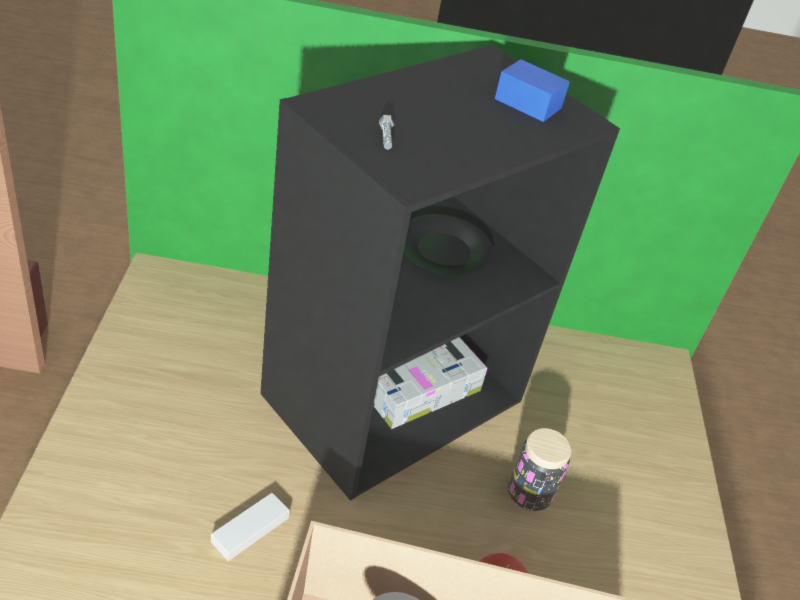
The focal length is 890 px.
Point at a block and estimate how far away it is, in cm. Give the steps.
Pixel: (531, 90)
Opposite edges: (500, 76), (562, 104)
Size in the image = √((562 - 500)² + (104 - 76)²) = 68 px
Real size ≈ 9.0 cm
Distance = focal length × real size / size in the image = 890 × 9.0 / 68 = 117.8 cm
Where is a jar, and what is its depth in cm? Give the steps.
Pixel: (539, 469)
Opposite edges: (524, 508), (555, 431)
Size in the image = √((555 - 524)² + (508 - 431)²) = 83 px
Real size ≈ 13.2 cm
Distance = focal length × real size / size in the image = 890 × 13.2 / 83 = 141.5 cm
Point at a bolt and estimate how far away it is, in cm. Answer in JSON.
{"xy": [386, 127], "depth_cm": 107.3}
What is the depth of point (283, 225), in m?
1.21
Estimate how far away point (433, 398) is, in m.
1.46
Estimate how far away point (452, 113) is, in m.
1.15
